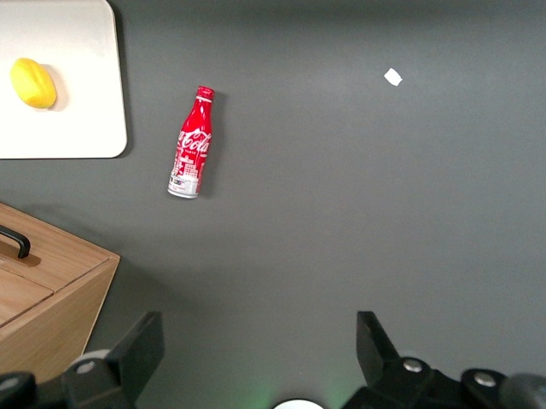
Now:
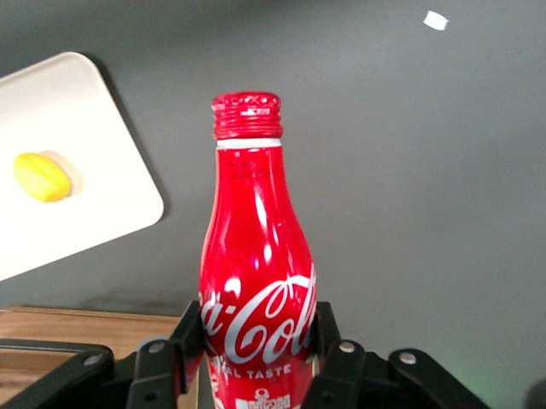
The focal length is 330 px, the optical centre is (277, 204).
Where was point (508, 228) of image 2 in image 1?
[408, 271]
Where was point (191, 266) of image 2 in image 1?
[131, 206]
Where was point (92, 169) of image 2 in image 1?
[79, 94]
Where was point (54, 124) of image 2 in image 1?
[62, 46]
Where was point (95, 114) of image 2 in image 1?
[99, 51]
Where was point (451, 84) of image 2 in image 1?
[392, 132]
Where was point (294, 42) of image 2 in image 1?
[277, 53]
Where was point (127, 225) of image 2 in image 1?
[90, 151]
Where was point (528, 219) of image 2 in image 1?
[426, 269]
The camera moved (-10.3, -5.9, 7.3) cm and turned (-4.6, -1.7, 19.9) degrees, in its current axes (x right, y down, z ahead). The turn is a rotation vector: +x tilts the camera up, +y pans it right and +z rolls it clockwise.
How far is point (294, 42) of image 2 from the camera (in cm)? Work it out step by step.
In image 1: (277, 53)
Lens distortion: small
Corrected for the turn = (277, 53) rotated by (4.6, 1.7, -19.9) degrees = (229, 28)
Parallax in x = 229 - 294 = -65 px
Pixels from centre = 229 - 277 = -48 px
Depth = (focal length × move right - pixels from centre × move ahead) / parallax = (330 × (-10.3) - (-48) × 7.3) / (-65) = (-3399 - (-350.4)) / (-65) = -3048.6 / (-65) = 46.9 cm
